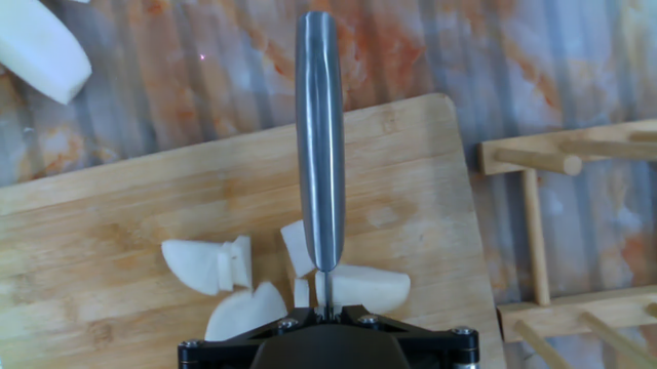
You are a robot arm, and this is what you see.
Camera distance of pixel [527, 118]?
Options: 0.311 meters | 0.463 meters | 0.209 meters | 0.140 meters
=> 0.311 meters
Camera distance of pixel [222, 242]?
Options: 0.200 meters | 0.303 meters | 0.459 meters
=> 0.303 meters
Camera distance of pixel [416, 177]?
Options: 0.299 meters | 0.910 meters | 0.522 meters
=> 0.299 meters
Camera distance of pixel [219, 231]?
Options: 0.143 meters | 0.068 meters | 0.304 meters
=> 0.304 meters
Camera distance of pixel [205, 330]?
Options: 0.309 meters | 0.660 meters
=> 0.309 meters
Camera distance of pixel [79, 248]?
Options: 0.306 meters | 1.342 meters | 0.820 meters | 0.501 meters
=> 0.306 meters
